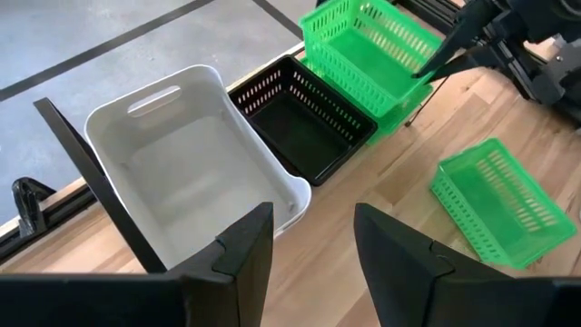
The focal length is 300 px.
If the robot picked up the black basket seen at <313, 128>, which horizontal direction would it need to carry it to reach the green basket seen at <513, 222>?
right
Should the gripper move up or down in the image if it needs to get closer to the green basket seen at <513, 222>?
down
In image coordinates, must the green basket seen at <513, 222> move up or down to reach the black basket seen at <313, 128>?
up
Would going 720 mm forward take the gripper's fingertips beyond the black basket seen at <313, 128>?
yes
